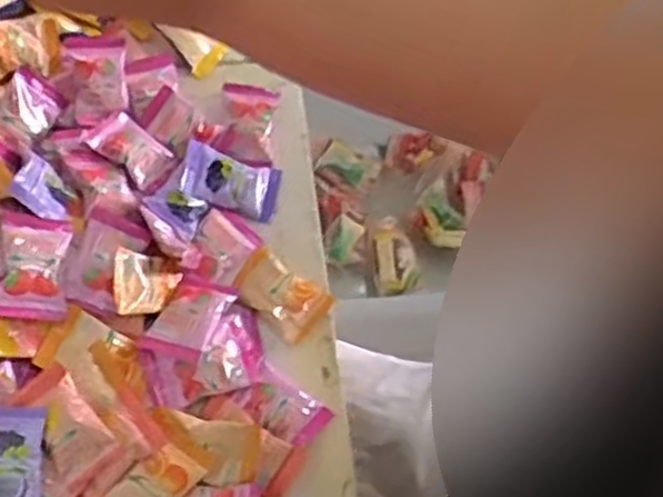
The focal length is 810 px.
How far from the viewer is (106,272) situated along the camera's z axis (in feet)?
1.36

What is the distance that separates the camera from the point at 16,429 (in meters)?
0.38

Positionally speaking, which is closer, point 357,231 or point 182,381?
point 182,381

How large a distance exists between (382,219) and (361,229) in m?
0.04

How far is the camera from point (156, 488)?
0.39m

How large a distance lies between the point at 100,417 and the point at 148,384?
34 mm

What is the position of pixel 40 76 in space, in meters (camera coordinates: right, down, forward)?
(-0.174, -0.103, 0.483)

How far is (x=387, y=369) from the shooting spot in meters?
0.67

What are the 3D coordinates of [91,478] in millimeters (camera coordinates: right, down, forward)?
(-118, 113, 389)

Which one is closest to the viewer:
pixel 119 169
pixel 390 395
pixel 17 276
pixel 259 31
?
pixel 259 31

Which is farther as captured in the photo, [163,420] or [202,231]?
[202,231]

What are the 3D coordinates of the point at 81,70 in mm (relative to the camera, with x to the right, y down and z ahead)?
(-147, -104, 476)

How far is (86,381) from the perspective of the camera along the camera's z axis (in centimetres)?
39.4

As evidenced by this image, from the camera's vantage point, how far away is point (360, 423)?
62.6 centimetres

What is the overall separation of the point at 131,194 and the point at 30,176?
5.8 cm

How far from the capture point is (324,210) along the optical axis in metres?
1.26

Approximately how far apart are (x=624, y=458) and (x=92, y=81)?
40.9cm

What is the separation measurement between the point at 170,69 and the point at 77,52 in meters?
0.06

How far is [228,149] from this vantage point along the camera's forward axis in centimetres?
48.4

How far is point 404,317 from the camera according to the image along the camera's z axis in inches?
34.51

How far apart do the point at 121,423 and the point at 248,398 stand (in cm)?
6.8

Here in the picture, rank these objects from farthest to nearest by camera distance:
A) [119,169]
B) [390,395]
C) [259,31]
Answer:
[390,395], [119,169], [259,31]

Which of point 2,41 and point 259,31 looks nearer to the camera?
point 259,31
